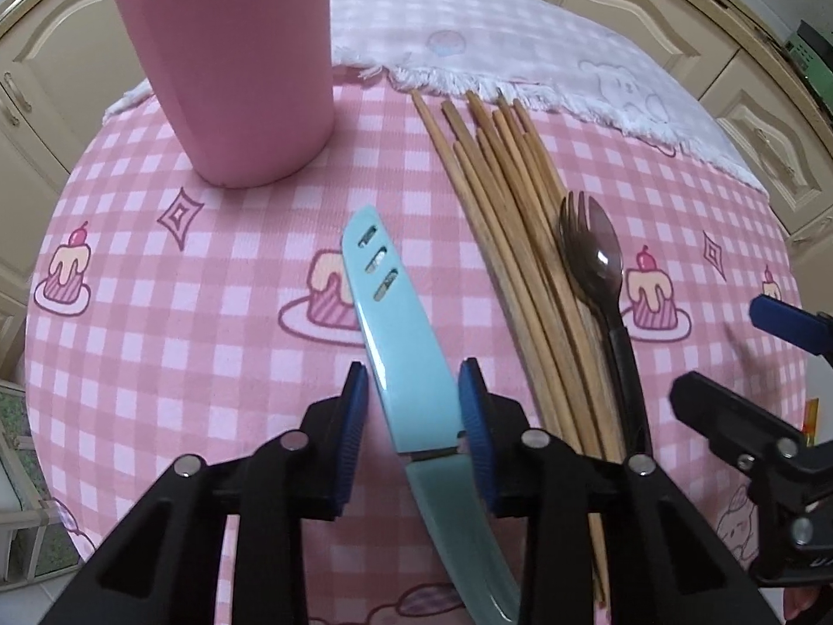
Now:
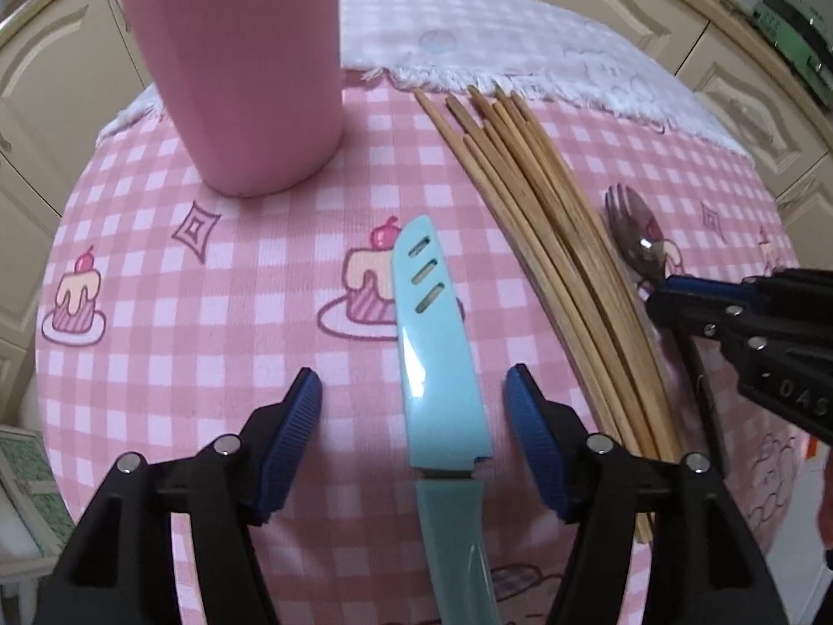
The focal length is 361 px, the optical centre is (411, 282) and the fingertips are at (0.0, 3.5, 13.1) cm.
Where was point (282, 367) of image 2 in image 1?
[239, 359]
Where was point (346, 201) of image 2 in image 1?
[323, 201]
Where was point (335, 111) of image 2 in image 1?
[324, 109]
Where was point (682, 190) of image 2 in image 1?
[685, 219]
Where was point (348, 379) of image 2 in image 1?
[300, 379]
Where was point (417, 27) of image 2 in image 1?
[428, 27]
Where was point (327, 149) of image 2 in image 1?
[313, 147]
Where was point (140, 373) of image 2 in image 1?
[115, 347]
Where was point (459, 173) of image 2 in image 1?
[442, 182]
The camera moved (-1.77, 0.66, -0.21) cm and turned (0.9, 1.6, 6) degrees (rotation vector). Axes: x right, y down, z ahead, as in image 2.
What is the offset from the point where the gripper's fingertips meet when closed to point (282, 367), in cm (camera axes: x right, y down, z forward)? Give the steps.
Same point in image 1: (239, 359)
Lens distortion: too large to triangulate
Depth ≈ 12.3 cm
Right of the camera ≈ -4.7 cm
Down from the camera ≈ 3.1 cm
Offset = (right, down, depth) - fingertips = (-4.7, 3.1, 12.3) - (0.0, 3.5, 13.1) = (-4.7, -0.4, -0.8) cm
Would the fingertips close on that exact spot? maybe
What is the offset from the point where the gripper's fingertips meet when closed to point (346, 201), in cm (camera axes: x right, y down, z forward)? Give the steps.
Same point in image 1: (323, 201)
Lens distortion: small
With the camera's turn undone = (323, 201) rotated by (-0.9, -1.6, -6) degrees = (305, 217)
Disparity in x = 305 - 346 = -41 px
Pixels from centre = 305 - 411 = -106 px
Depth = (focal length × move right - pixels from centre × move ahead) / disparity = (361 × (-1.77) - (-106) × (-0.21)) / (-41) = (-638.97 - 22.26) / (-41) = -661.23 / (-41) = 16.1 cm
Right of the camera = (x - centre x) × depth / focal length = (346 - 411) × 16.1 / 361 = -2.9 cm
Down from the camera = (y - centre y) × depth / focal length = (201 - 282) × 16.1 / 361 = -3.6 cm
Offset = (right, down, depth) - fingertips = (-2.9, -3.6, 16.1) - (0.0, 3.5, 13.1) = (-2.9, -7.1, 3.0) cm
Would the fingertips close on that exact spot? no
